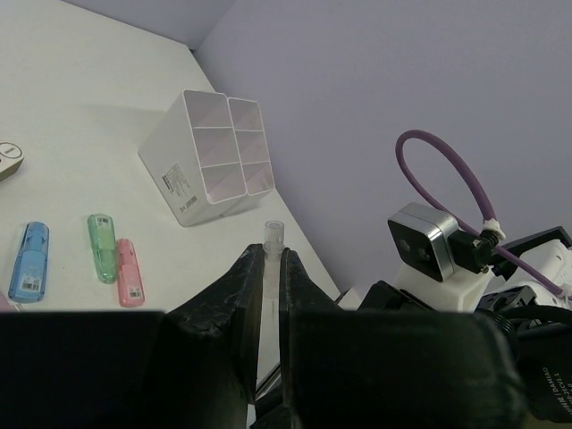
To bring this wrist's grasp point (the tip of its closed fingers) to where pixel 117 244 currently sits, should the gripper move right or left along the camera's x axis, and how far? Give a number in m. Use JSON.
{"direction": "left", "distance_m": 0.196}

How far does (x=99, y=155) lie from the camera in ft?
1.55

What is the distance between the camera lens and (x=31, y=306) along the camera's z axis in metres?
0.32

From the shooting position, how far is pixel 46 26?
0.53 m

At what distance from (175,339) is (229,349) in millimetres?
18

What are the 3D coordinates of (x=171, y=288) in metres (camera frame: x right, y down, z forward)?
(-0.148, 0.091, 0.450)

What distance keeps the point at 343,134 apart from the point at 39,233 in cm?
57.6

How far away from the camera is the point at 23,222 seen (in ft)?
1.17

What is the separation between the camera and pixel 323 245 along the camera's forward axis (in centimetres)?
81.3

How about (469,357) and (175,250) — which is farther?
(175,250)

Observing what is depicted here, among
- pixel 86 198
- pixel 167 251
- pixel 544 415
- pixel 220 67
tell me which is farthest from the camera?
pixel 220 67

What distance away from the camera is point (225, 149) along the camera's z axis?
561 mm

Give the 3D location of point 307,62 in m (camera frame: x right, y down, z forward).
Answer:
(0.045, -0.336, 0.756)

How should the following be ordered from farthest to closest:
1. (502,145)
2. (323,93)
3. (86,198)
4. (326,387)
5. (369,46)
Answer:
1. (323,93)
2. (369,46)
3. (502,145)
4. (86,198)
5. (326,387)

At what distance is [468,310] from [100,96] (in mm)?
568

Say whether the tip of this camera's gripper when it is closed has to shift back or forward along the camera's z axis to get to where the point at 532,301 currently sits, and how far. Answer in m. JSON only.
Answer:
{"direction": "forward", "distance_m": 0.170}

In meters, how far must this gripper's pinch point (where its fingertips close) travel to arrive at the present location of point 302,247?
0.61

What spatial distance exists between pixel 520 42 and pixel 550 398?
23.42 inches

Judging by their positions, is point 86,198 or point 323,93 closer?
point 86,198

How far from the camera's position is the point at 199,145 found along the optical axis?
53.5cm

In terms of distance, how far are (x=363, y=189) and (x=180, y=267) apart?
42.9 centimetres

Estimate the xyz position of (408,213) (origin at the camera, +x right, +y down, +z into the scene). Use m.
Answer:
(0.078, -0.003, 0.224)

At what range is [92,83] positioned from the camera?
53.7 centimetres

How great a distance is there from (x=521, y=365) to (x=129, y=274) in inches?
14.90

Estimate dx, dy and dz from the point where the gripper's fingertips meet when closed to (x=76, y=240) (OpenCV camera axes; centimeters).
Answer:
(-22.8, 0.9, 23.9)

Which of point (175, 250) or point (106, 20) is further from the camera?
point (106, 20)

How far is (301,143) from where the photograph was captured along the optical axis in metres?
0.79
